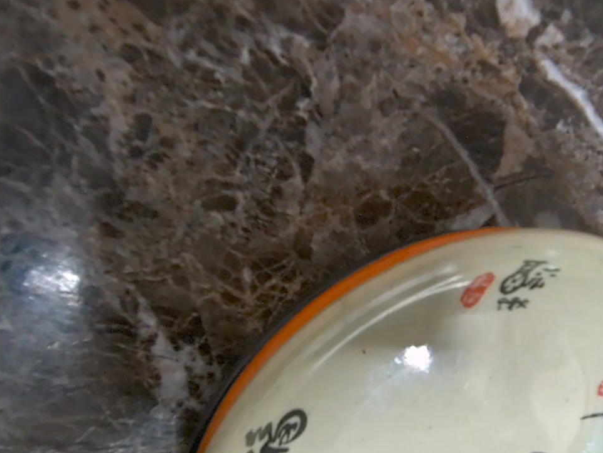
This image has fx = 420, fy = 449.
What's the z-distance of the spot at <539, 327> from the camera in centimetres? Leave out the unit. 11.2
Give the depth of the spot at <415, 198> relative to the camera. (in centimetres) Leave out the unit. 11.7
What's the camera's distance to the spot at <531, 76> in centimetres? Leave out the unit. 11.5
What's the camera depth reading for the spot at <22, 229> in centimetres? Leave out the unit. 9.9
How much distance separates the camera from the spot at <585, 137> in centimetres? Leave out the unit. 12.4
how far is the spot at <585, 137> from the spot at <22, 229> in real life
(in centimetres) Leave out the unit. 15.3
